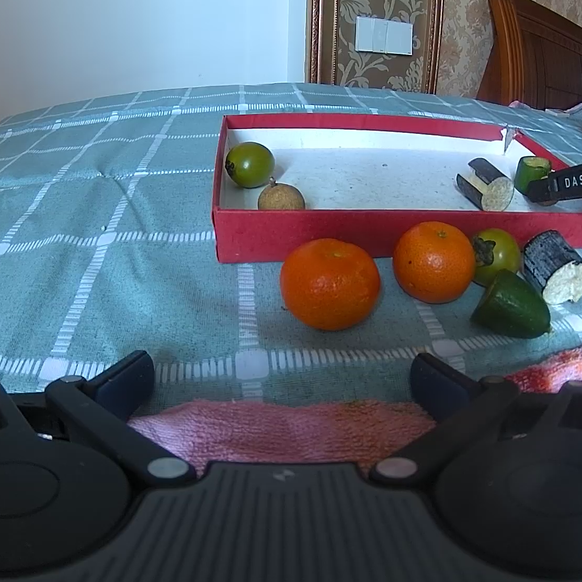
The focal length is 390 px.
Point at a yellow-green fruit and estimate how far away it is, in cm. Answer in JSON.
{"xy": [280, 195], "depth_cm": 22.9}
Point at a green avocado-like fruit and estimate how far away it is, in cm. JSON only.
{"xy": [251, 165], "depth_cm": 27.1}
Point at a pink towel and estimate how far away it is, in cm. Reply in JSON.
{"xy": [210, 436], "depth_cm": 11.2}
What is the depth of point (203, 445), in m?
0.109
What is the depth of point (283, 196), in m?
0.229
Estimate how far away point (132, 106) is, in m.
0.535
